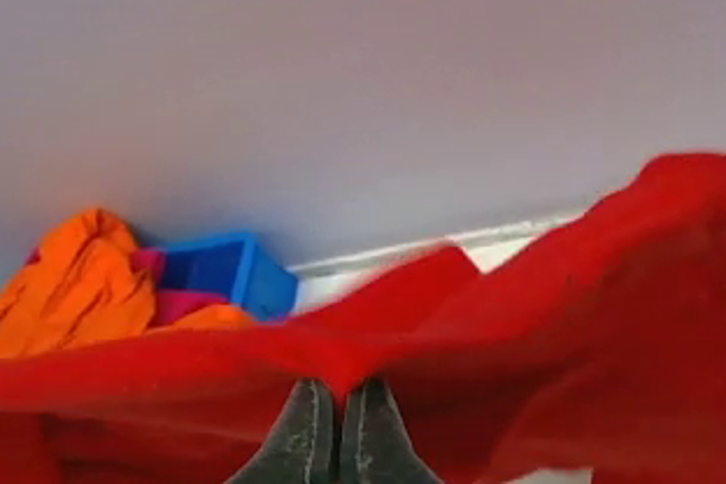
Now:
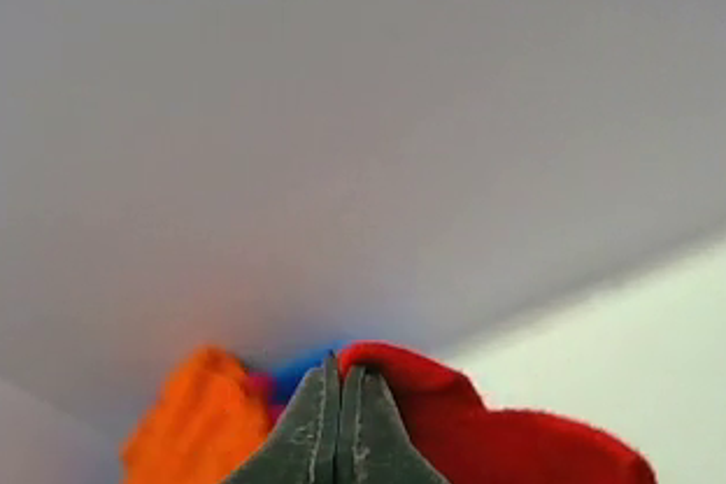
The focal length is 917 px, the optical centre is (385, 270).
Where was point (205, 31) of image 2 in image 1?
out of view
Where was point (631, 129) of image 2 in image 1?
[614, 77]
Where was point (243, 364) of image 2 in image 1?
[134, 233]
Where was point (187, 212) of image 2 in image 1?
[84, 79]
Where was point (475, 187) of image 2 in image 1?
[426, 105]
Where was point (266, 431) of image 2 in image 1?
[155, 318]
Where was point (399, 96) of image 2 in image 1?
out of view
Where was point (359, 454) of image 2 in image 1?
on the gripper
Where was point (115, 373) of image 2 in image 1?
out of view
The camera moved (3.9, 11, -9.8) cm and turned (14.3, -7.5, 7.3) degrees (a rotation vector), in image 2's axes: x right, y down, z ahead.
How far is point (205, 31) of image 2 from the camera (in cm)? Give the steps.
In image 1: out of view, so can't triangulate
Estimated depth ≈ 69.3 cm
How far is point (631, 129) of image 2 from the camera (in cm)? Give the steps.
In image 1: (614, 77)
Lens distortion: small
Without the rotation = (614, 77) rotated by (-14.3, 7.5, -7.3) degrees = (727, 270)
Parallax in y = 270 − 129 = 141 px
Pixels from centre = 270 − 270 = 0 px
Depth = (focal length × move down − pixels from centre × move ahead) ÷ parallax = (917 × 11 − 0 × (-9.8)) ÷ 141 = (10087 − 0) ÷ 141 = 10087 ÷ 141 = 71.5 cm
